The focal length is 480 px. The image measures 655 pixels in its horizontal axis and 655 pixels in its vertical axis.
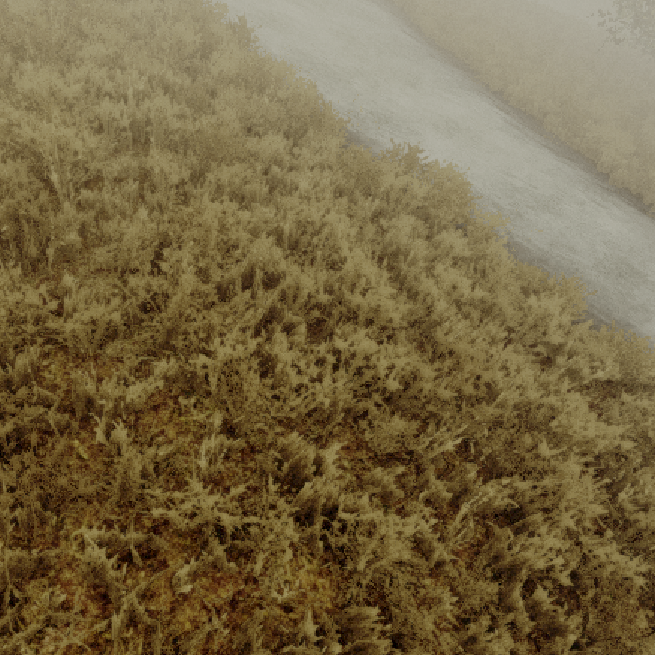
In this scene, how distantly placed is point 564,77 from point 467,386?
16.9 m

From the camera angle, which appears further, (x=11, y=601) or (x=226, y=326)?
(x=226, y=326)

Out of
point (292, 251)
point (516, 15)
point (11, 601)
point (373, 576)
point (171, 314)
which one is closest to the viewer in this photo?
point (11, 601)

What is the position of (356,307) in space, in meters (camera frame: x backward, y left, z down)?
(-4.47, -0.25, -0.19)

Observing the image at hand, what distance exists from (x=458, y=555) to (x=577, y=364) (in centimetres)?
284

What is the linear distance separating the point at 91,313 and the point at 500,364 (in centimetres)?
354

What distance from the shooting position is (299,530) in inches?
123

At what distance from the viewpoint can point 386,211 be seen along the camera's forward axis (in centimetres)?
651

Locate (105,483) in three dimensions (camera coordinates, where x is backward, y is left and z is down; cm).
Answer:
(-274, 132, 92)

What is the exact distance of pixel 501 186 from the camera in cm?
926

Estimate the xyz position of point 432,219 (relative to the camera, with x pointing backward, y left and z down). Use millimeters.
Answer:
(-6605, -1402, -1466)

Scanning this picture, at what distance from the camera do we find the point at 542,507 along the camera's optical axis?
3829 millimetres

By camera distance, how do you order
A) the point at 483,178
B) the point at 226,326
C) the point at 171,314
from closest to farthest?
the point at 171,314
the point at 226,326
the point at 483,178

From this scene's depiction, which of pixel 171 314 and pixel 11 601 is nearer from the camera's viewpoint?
pixel 11 601

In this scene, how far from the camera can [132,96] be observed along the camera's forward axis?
5.73 m

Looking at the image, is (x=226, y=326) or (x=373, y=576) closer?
(x=373, y=576)

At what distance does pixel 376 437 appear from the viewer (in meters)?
3.70

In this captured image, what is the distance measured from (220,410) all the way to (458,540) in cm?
204

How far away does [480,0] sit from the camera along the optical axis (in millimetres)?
21660

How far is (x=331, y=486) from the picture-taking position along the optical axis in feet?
10.2

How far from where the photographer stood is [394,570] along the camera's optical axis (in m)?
2.91

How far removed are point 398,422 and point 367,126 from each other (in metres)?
6.85

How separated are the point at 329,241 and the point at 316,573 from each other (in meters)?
3.28
